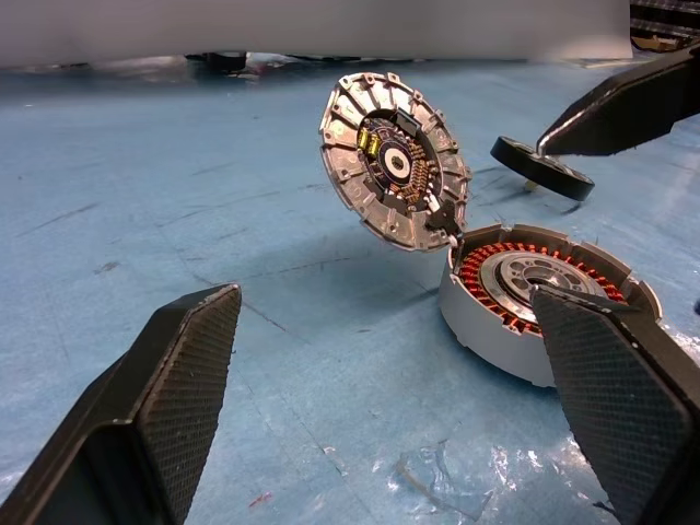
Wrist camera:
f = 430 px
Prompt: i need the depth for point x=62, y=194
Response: Around 27 cm.

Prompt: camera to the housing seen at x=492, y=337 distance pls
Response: It's about 18 cm away.

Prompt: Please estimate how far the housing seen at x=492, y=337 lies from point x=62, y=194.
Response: Best guess: 27 cm.

